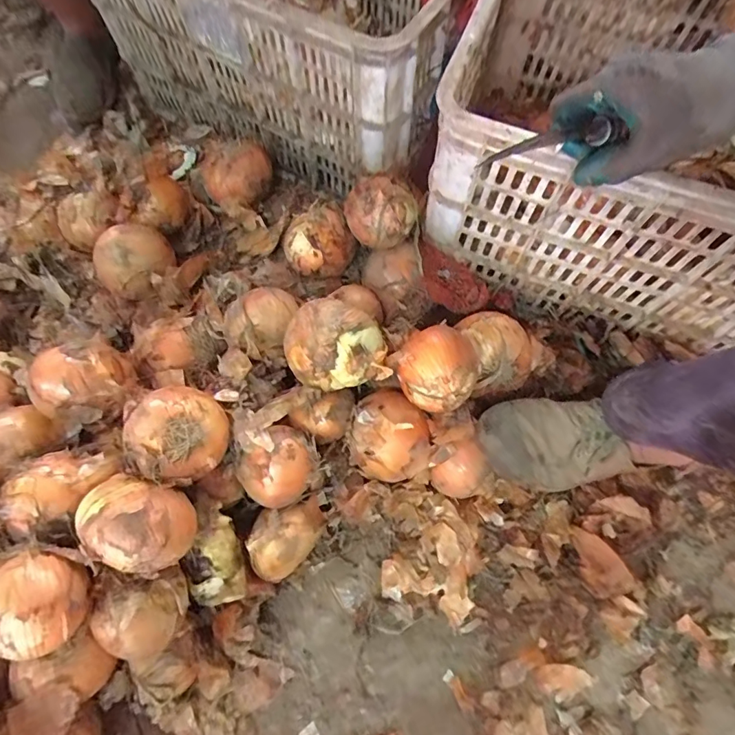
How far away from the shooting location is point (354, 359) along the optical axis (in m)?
0.466

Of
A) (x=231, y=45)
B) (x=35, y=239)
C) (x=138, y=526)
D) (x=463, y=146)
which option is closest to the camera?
(x=138, y=526)

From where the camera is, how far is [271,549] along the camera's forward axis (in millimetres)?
483

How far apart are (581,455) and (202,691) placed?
1.604ft

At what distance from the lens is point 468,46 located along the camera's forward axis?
0.439 metres

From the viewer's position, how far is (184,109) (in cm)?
91.1

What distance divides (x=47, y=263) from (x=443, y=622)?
73.1 cm

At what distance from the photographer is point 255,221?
723mm

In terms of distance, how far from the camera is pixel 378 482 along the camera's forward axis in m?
0.531

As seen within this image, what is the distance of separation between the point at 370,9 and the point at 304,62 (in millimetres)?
390

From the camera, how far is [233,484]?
0.518 metres

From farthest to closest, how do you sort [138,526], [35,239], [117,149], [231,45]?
[117,149] → [35,239] → [231,45] → [138,526]

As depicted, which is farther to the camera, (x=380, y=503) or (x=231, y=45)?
(x=231, y=45)

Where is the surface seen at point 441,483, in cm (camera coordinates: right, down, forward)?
(8.5, 13.3, 52.8)

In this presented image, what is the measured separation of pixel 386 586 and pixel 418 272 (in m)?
0.378

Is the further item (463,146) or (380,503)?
(380,503)

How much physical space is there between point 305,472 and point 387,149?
42.9 cm

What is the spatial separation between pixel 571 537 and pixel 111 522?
0.486 m

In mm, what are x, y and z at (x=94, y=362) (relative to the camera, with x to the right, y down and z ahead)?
(-285, -5, 479)

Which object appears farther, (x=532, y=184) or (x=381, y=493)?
(x=381, y=493)

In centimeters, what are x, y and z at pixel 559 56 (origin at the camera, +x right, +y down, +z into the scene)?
(27.4, -44.3, 65.4)

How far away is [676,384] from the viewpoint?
295 millimetres

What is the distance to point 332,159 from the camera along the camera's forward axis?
0.686 meters
